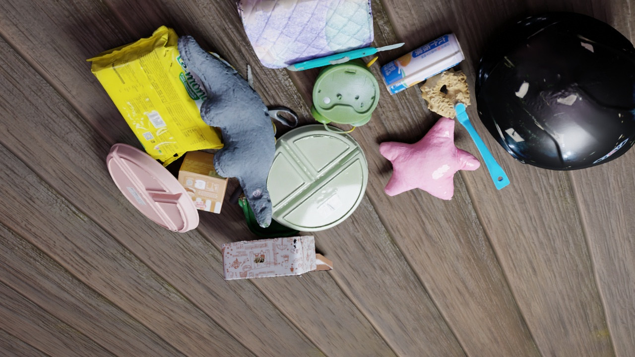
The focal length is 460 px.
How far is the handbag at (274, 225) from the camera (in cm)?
97.9
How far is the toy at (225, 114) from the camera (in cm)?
80.3
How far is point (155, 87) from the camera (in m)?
0.767
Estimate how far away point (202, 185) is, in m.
0.899
